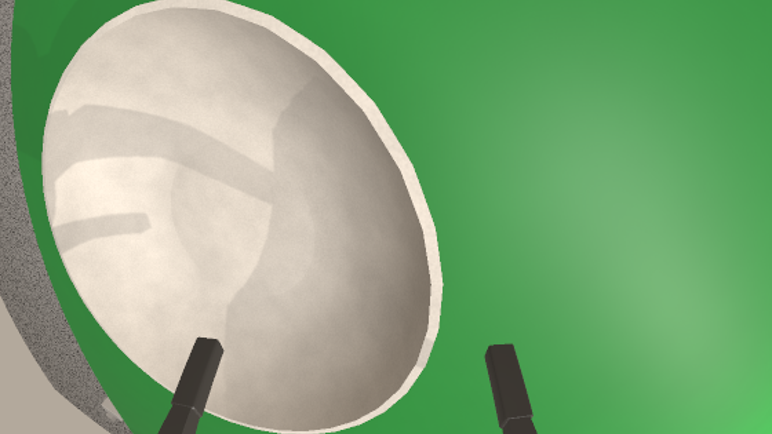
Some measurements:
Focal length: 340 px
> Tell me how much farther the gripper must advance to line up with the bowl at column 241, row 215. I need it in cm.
Around 5 centimetres to go.
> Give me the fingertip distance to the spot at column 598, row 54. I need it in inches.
5 inches from the fingertips.
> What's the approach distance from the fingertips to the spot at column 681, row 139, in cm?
Around 3 centimetres forward.
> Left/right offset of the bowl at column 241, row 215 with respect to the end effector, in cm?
It's 5 centimetres left.
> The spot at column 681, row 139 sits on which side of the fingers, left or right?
right
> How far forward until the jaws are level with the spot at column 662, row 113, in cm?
The spot at column 662, row 113 is 4 centimetres ahead.
